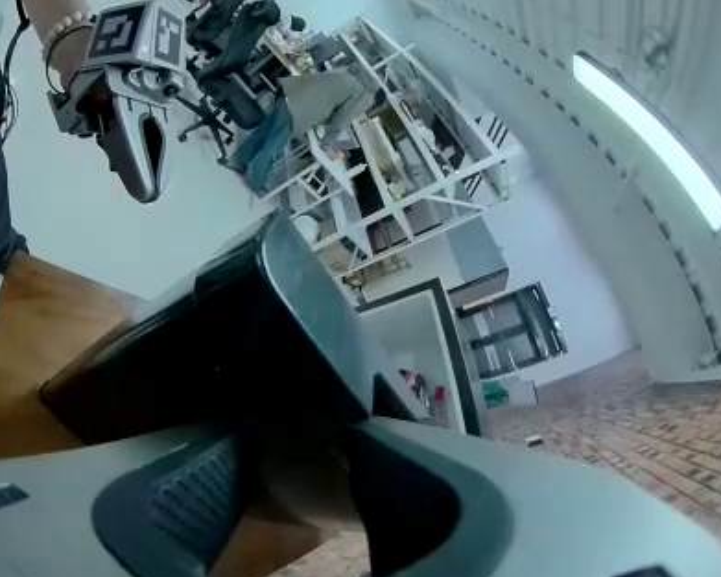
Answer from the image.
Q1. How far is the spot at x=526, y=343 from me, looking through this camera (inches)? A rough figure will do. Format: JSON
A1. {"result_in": 199}

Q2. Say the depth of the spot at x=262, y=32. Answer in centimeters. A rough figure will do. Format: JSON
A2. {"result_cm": 156}

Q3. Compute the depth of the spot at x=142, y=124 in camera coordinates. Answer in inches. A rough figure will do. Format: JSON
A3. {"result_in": 8}

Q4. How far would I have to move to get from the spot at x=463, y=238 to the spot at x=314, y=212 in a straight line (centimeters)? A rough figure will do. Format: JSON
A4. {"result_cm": 191}

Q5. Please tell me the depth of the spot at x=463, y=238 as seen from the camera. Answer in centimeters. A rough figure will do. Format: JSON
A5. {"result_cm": 340}

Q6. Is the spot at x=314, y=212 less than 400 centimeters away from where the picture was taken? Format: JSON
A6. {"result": true}

